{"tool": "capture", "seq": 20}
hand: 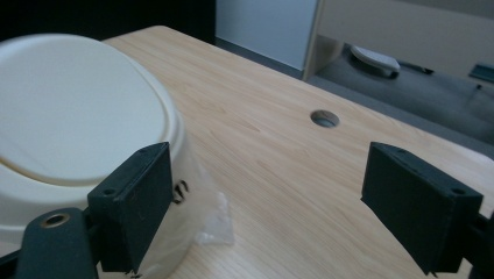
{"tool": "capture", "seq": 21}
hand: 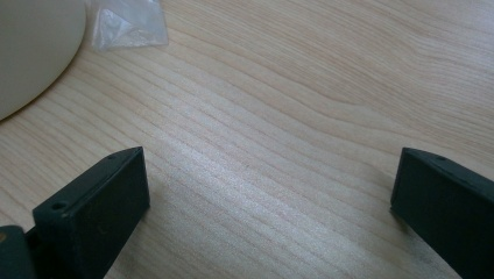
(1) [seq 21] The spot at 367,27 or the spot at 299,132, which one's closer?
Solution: The spot at 299,132
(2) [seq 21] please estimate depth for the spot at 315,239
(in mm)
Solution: Around 91 millimetres
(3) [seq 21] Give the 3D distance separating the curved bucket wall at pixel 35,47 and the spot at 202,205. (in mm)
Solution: Around 98 millimetres
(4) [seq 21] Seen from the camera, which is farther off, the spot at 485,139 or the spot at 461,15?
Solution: The spot at 461,15
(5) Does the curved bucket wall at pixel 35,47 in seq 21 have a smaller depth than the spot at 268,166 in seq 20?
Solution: Yes
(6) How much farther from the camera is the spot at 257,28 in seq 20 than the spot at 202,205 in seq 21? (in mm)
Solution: 1555 millimetres
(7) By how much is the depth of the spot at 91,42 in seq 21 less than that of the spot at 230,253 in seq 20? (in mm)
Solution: 120 millimetres
